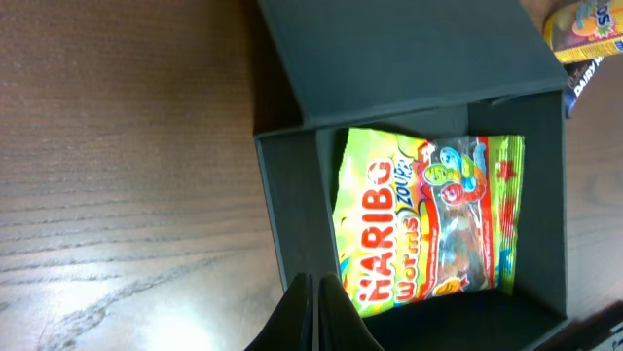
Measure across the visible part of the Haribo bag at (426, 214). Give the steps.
True size ≈ 12.5 cm
Edge pixels: (422, 299), (430, 141)
Apparent size = √((430 − 422)² + (299 − 141)²) = 158 px
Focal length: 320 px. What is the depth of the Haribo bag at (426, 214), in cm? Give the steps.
Depth = focal length × true size / apparent size = 320 × 12.5 / 158 = 25.3 cm
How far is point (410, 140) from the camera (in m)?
0.238
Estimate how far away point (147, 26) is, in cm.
17.0
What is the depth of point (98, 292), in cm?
17.1
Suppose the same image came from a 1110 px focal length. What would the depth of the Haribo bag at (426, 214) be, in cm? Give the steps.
Depth = focal length × true size / apparent size = 1110 × 12.5 / 158 = 87.8 cm
